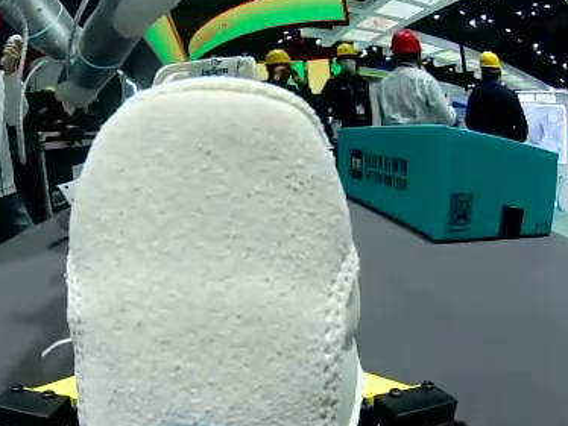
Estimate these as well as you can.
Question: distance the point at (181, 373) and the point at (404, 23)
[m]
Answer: 8.241 meters.

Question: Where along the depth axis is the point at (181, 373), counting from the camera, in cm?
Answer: 4.9 centimeters.

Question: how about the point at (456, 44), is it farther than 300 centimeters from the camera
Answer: Yes.

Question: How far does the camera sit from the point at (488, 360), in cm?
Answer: 15.2 centimeters.

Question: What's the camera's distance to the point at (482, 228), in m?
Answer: 0.380 meters.

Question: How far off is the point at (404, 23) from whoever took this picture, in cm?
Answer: 625.4 centimeters.

